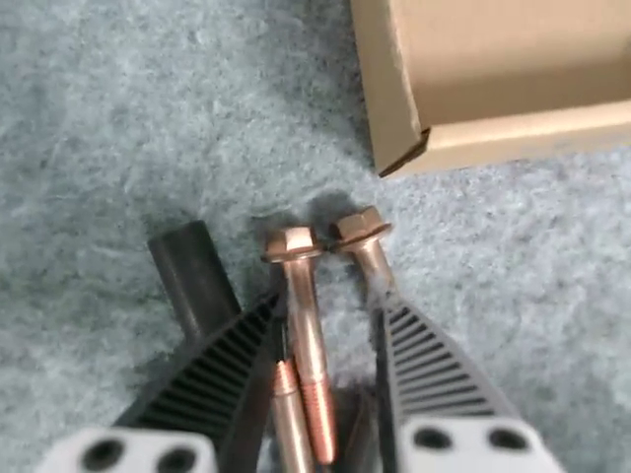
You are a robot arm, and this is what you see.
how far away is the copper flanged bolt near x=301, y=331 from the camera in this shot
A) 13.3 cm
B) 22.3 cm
A)
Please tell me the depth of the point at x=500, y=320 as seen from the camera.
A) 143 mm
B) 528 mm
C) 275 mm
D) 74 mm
A)
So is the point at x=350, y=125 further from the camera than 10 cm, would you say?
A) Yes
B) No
A)
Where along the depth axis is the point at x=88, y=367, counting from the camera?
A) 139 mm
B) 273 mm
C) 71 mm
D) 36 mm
A)
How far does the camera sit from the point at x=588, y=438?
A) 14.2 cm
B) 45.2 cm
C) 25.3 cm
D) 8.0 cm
A)
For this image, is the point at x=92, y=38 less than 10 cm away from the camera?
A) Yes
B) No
B)
